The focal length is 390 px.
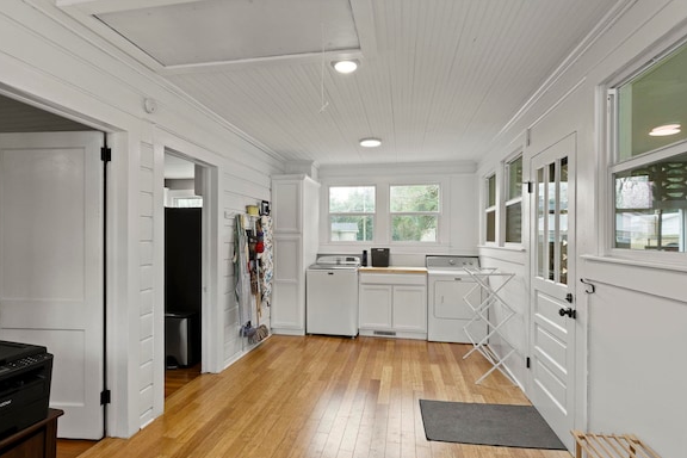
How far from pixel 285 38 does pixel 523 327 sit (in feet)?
9.64

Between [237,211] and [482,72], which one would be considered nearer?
[482,72]

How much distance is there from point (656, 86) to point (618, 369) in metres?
1.31

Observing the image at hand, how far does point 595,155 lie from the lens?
2128 millimetres

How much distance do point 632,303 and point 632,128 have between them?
0.84 metres

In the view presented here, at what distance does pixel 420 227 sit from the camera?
588 cm

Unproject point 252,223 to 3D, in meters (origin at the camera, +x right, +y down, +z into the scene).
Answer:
(-1.05, -0.06, 4.43)

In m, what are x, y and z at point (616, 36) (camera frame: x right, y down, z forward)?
(1.32, -0.94, 1.96)

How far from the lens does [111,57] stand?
2270mm

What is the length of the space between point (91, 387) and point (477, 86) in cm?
333

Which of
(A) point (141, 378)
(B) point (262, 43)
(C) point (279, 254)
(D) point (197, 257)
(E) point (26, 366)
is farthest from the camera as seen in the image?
(C) point (279, 254)

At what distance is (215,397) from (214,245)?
1.35 meters

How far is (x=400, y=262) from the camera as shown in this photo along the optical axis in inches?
231

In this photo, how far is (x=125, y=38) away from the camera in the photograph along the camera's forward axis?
83.7 inches

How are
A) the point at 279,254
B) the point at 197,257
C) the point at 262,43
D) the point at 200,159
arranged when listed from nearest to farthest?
the point at 262,43 < the point at 200,159 < the point at 197,257 < the point at 279,254

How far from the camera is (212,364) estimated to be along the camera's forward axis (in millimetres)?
3702

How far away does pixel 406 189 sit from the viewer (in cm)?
593

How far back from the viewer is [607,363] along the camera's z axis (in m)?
2.01

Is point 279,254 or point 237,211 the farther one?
point 279,254

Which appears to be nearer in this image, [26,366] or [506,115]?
[26,366]

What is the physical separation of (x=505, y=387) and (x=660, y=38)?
2880mm

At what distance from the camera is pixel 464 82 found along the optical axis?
2.83 meters

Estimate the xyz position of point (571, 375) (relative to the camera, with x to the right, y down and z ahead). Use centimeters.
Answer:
(138, 88, 239)
